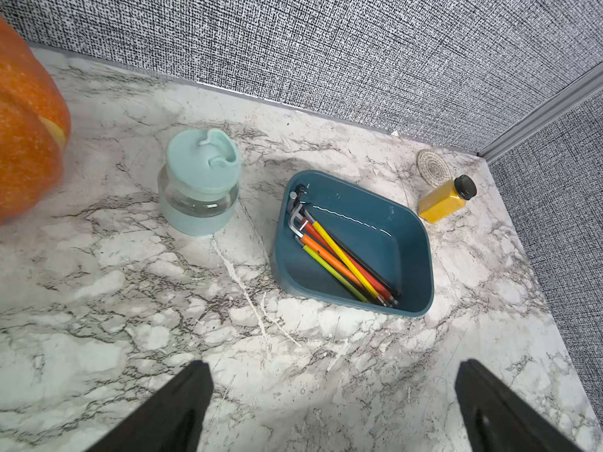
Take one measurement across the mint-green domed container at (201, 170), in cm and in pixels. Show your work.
Actual size ≈ 11.2 cm
Edges: (199, 129), (199, 235)
Size in the image = 235 − 129 = 106 px
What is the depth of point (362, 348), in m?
0.360
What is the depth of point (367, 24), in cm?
41.0
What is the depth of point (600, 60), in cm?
58.2
